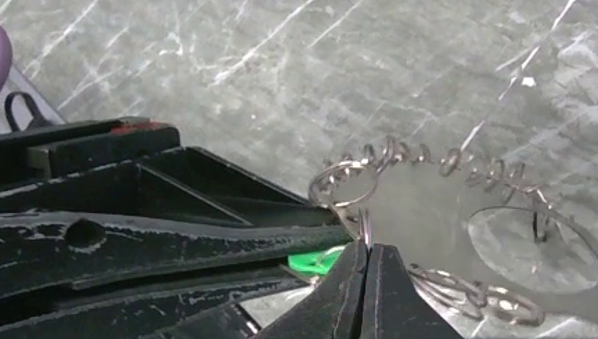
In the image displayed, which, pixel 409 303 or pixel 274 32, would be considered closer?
pixel 409 303

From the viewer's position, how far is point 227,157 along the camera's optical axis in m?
0.482

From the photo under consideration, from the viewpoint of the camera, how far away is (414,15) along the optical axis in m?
0.410

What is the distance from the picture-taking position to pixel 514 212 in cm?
36.3

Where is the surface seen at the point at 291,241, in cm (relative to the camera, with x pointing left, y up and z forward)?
(0.2, -2.1, 17.8)

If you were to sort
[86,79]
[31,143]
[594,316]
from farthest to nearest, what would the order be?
1. [86,79]
2. [594,316]
3. [31,143]

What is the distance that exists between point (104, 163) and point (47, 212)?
0.035 m

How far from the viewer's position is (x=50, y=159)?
189 millimetres

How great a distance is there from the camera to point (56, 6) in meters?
0.599

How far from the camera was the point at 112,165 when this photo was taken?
0.199 metres

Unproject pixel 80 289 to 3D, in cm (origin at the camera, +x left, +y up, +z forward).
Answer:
(5.7, -3.2, 16.9)

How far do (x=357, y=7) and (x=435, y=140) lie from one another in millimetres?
115

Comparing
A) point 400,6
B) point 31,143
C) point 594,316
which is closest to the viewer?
point 31,143

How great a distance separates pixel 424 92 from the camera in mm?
402

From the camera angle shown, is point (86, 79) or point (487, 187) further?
point (86, 79)

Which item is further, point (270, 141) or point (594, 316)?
point (270, 141)

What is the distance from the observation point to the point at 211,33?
0.501 metres

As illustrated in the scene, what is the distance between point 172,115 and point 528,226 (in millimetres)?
300

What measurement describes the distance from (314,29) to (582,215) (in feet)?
0.764

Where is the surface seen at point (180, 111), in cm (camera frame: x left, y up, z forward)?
(9.3, 4.7, 51.1)

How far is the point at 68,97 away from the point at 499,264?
1.355ft

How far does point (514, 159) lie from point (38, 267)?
0.947 ft

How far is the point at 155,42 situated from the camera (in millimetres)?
531
